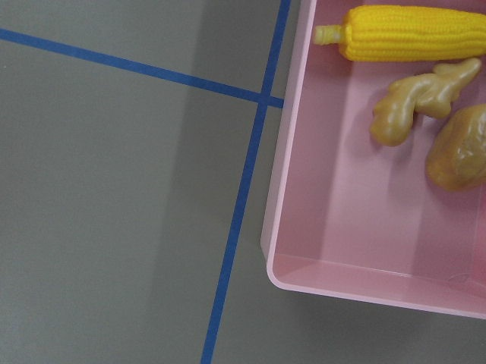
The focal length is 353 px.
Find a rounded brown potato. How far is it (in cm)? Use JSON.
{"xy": [460, 148], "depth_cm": 32.2}
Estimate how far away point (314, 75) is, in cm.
35.5
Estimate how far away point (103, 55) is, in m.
0.337
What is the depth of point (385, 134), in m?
0.335
